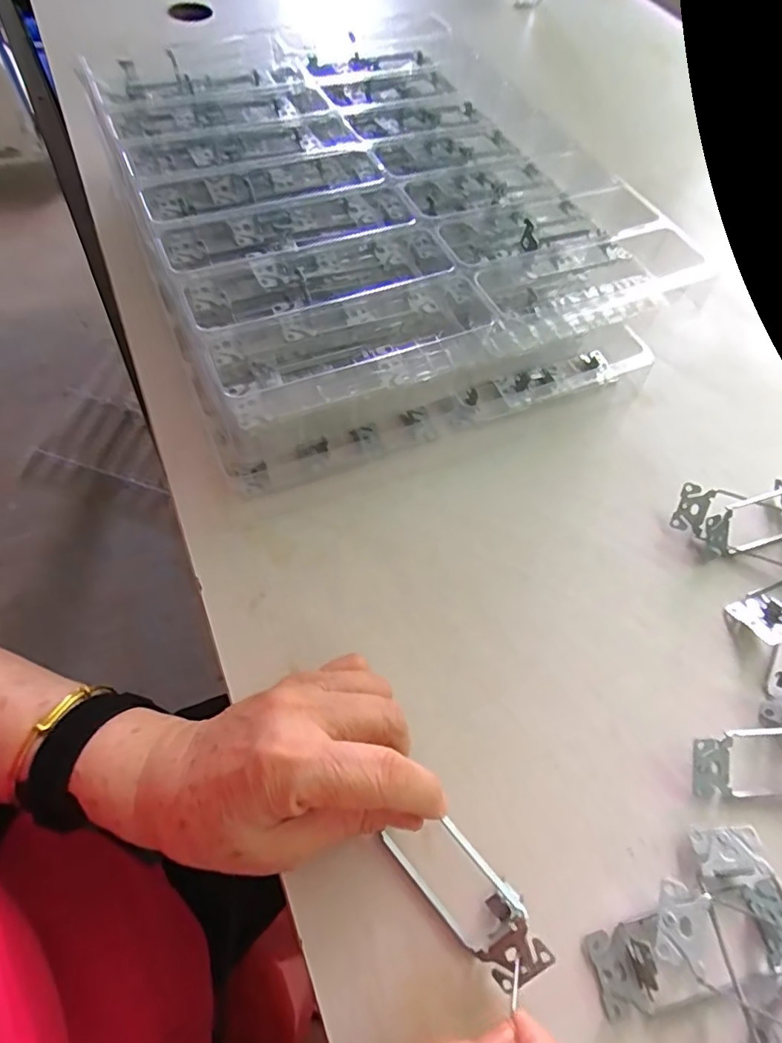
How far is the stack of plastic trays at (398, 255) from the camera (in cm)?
43.1
